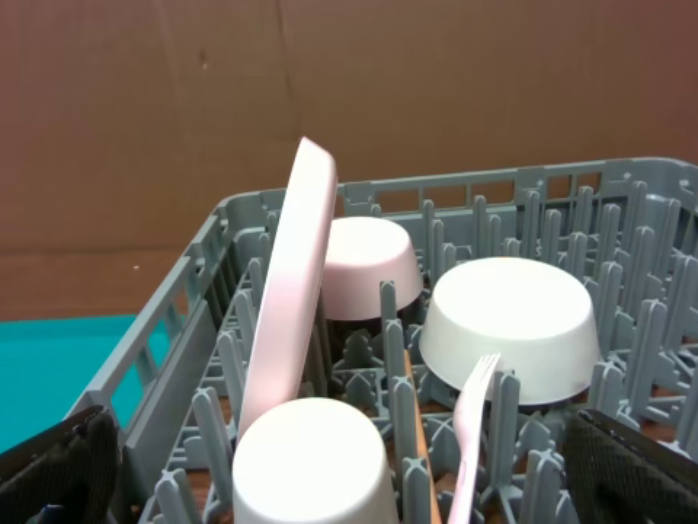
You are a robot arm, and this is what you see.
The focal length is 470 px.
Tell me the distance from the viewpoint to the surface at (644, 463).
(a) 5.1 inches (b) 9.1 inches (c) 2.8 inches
c
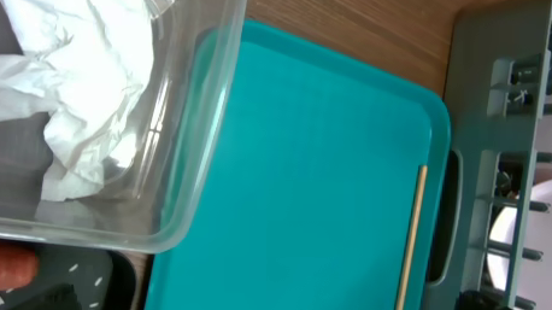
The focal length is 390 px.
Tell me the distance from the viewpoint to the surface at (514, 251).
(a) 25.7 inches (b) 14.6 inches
b
